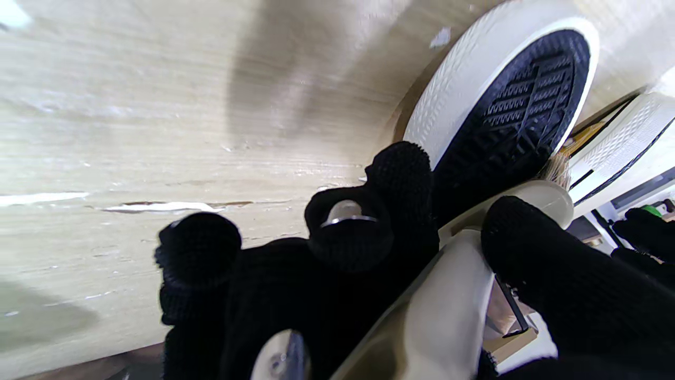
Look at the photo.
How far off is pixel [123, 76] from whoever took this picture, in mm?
Its depth is about 93mm.

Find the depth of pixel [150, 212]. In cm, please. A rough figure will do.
About 16cm.

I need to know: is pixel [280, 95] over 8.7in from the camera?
no

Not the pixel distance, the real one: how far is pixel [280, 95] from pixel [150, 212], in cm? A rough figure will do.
~10cm

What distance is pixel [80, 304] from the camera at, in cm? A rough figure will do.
It's roughly 22cm from the lens.

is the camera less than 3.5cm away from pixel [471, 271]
no

